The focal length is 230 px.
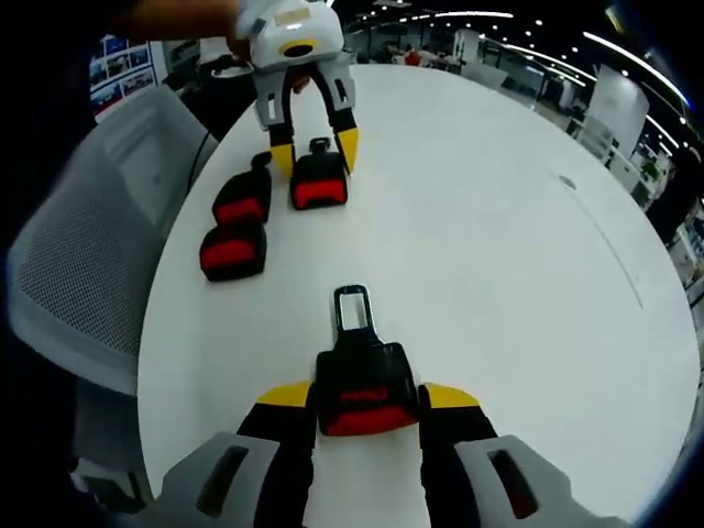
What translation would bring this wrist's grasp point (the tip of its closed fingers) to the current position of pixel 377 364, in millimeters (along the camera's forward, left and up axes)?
(-9, -6, 14)

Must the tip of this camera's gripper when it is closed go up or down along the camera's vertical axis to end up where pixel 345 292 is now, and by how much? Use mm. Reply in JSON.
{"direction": "up", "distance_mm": 49}

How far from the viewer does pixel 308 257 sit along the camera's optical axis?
189mm

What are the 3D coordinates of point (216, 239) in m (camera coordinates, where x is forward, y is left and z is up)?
(0.155, 0.110, 0.027)

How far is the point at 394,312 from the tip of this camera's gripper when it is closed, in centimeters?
5.5

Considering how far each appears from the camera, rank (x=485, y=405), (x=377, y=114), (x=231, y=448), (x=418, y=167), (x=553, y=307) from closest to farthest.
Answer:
1. (x=231, y=448)
2. (x=485, y=405)
3. (x=553, y=307)
4. (x=418, y=167)
5. (x=377, y=114)

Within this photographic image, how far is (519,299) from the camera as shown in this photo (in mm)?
167

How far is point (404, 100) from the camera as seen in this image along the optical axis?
1.507 feet

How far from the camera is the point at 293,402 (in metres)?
0.083

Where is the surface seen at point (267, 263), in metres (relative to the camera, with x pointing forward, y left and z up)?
(0.185, 0.076, 0.009)

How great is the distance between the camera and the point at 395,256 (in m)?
0.190

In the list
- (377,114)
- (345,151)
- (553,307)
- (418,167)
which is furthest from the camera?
(377,114)

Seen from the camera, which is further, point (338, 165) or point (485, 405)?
point (338, 165)

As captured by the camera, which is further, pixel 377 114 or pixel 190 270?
pixel 377 114

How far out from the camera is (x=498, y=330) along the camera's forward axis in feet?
0.503

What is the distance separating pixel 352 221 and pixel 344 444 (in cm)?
18.0

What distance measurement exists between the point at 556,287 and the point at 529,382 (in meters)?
0.107

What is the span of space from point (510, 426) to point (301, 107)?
64.3 cm

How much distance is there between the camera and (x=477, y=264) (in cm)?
18.7

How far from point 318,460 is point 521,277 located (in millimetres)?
220

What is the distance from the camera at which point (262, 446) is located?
0.053 meters

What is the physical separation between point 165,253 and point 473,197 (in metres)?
0.357

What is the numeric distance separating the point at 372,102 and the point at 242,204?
0.446 meters

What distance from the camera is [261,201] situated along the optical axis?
188 millimetres

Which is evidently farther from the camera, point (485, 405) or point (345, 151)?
point (345, 151)

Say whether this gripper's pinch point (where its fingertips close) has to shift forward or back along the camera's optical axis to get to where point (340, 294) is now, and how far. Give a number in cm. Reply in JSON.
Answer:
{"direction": "forward", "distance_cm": 4.1}

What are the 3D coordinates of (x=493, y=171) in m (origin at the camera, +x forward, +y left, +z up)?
(0.280, -0.199, 0.152)
